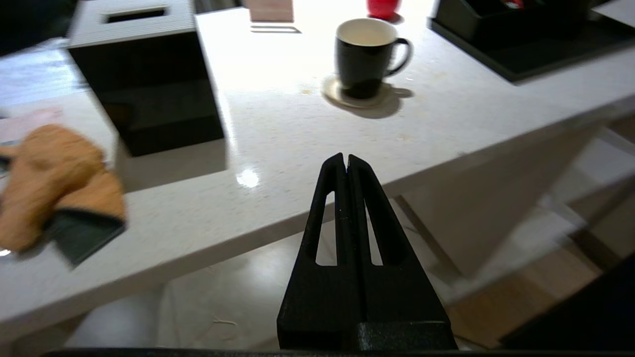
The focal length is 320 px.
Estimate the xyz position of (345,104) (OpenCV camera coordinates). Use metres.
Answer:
(0.047, -0.119, 0.515)

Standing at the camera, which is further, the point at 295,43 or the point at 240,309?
the point at 240,309

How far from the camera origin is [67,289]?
1.027ft

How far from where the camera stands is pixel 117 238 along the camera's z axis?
352mm

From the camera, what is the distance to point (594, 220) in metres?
1.291

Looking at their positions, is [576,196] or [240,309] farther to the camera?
[576,196]

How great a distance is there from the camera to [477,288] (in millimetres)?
1225

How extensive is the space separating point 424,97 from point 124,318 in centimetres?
125.2

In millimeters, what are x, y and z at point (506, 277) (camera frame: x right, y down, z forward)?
(755, 394, 1254)

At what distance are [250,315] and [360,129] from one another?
0.956 metres

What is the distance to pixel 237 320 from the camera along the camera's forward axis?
1163 mm

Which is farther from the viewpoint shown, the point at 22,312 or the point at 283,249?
the point at 283,249

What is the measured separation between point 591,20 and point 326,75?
1.948 ft

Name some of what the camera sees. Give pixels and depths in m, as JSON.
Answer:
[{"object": "cup", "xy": [365, 59], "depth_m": 0.458}]

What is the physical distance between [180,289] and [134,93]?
1.047 meters

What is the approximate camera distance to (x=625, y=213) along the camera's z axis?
1173 millimetres

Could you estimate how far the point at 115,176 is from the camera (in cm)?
38.5

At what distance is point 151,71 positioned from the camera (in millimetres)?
365
